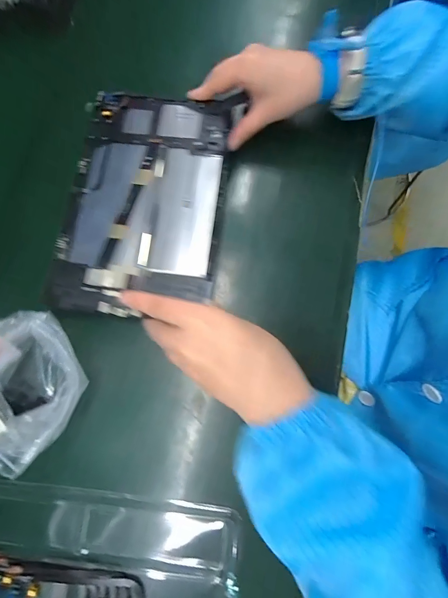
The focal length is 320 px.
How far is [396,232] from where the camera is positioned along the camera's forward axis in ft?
3.406

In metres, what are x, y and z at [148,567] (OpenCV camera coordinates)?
(-0.063, 0.224, 0.265)

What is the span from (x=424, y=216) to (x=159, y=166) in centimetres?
85.4

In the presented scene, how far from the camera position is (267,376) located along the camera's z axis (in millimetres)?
214

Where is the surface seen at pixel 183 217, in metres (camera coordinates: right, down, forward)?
(-0.040, -0.080, 0.313)

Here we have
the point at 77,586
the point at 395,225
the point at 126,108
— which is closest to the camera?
the point at 77,586

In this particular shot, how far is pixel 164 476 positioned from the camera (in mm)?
282

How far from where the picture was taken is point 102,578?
0.259 metres

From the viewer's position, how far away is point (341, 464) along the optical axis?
186mm

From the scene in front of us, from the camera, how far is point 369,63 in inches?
11.34

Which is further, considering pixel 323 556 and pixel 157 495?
pixel 157 495

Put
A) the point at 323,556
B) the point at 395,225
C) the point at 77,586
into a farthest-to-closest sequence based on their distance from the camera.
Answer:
1. the point at 395,225
2. the point at 77,586
3. the point at 323,556

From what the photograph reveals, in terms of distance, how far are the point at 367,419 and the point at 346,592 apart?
0.224m

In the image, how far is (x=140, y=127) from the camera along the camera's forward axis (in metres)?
0.336

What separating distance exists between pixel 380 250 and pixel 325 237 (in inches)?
33.57

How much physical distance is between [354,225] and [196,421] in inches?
9.90

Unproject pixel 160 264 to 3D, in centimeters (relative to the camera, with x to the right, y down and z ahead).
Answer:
(-6.0, -3.3, 30.0)

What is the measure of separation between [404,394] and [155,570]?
0.924 feet

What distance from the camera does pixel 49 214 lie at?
50.9cm

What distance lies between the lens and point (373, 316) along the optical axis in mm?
424

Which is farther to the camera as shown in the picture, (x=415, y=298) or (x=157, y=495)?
(x=415, y=298)

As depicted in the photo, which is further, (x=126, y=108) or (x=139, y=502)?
(x=126, y=108)

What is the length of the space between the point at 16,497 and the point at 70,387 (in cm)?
11.1
